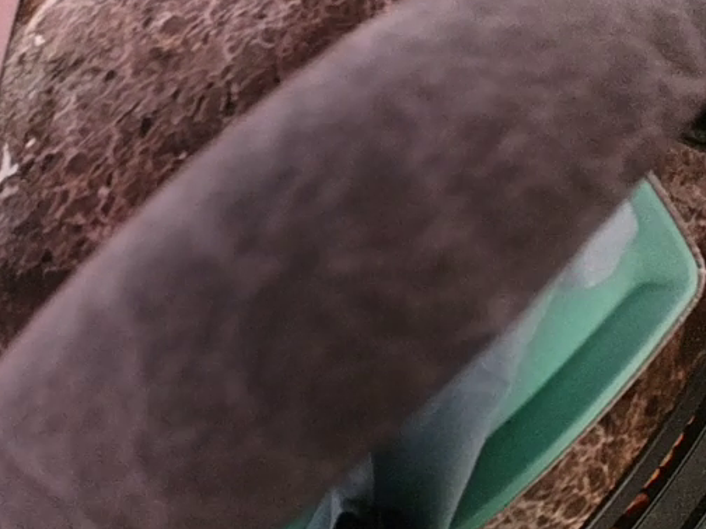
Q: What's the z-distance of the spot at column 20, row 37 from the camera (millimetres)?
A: approx. 97 mm
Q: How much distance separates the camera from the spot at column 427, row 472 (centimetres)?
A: approx. 9.3 cm
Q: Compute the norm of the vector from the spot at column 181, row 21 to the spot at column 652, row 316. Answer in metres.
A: approx. 0.132 m
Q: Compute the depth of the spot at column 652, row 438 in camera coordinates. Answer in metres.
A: approx. 0.114 m
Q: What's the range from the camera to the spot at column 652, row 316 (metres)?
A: approx. 0.097 m
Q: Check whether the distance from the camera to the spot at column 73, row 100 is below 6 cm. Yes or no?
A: no
